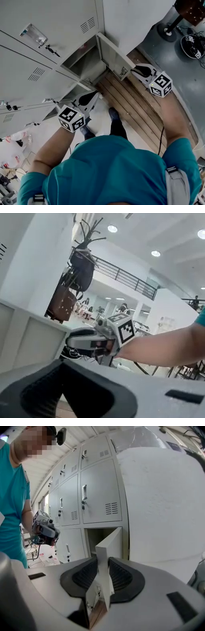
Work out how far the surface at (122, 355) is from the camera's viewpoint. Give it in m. Close to 0.373 m.
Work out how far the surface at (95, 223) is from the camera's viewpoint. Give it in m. Close to 1.178 m.
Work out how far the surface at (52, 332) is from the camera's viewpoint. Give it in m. Close to 0.293 m.
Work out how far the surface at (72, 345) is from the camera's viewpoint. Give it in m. Close to 0.291 m.
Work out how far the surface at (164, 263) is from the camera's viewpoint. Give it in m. Close to 5.777 m.
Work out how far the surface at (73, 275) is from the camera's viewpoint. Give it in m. Close to 1.135 m.
